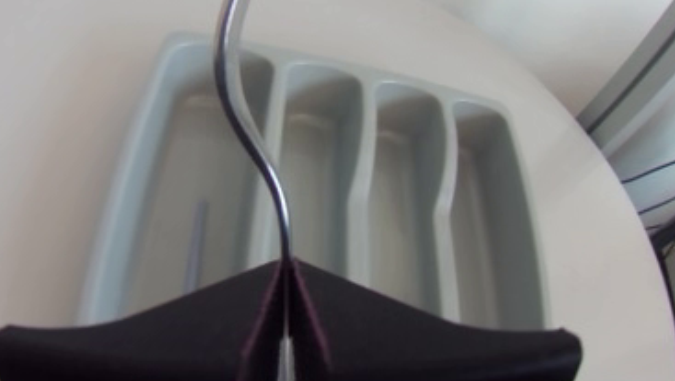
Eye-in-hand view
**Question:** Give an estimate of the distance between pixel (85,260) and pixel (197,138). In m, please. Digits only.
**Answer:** 0.123

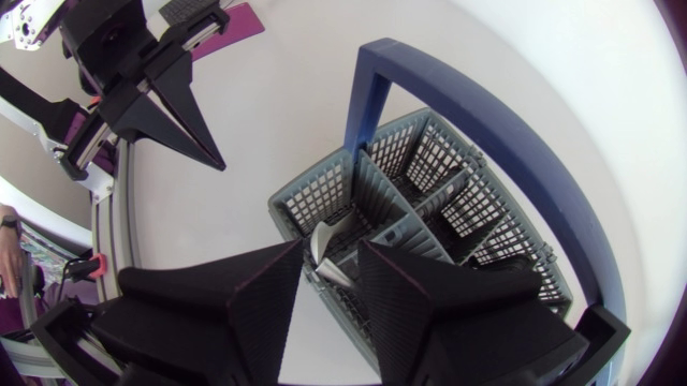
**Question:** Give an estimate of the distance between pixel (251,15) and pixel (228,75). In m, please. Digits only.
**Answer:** 0.251

